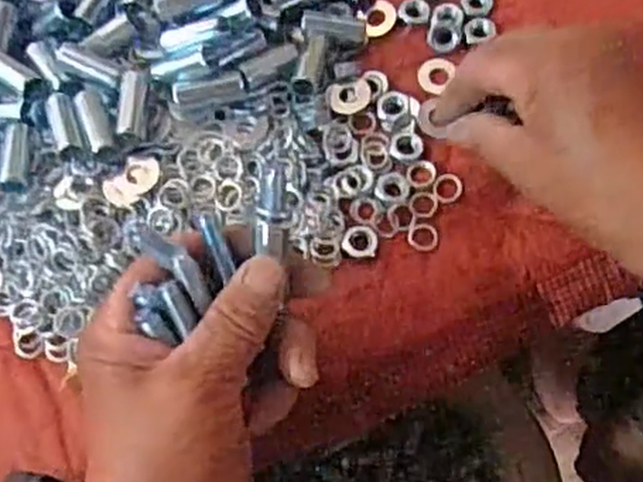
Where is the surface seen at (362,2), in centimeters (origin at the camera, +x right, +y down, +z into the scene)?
(2.2, -12.6, 43.3)

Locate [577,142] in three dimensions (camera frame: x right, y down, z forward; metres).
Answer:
(0.098, -0.038, 0.311)

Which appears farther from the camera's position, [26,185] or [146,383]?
[26,185]

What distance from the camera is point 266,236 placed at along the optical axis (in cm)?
31.1

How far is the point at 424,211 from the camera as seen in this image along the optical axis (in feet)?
1.285

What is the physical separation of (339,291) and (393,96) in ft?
0.340

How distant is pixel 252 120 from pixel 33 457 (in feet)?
0.598

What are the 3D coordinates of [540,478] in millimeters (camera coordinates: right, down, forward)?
(165, 179, 612)

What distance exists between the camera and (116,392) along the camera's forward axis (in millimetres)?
293

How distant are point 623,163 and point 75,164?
0.249 meters

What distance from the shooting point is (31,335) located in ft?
1.257

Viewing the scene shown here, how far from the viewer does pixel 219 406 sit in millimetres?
289

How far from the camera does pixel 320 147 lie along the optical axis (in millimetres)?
401

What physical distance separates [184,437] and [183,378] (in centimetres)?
2.0

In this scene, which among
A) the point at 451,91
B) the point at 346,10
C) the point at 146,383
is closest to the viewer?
the point at 146,383

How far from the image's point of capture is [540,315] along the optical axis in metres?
0.389

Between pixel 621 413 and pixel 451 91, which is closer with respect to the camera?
pixel 451 91

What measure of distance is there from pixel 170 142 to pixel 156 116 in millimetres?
17

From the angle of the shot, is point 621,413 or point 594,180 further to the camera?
point 621,413

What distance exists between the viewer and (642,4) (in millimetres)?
426

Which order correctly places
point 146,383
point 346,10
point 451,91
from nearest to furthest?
point 146,383, point 451,91, point 346,10

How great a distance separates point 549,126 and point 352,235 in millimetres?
110

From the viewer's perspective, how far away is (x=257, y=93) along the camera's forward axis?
1.342 ft
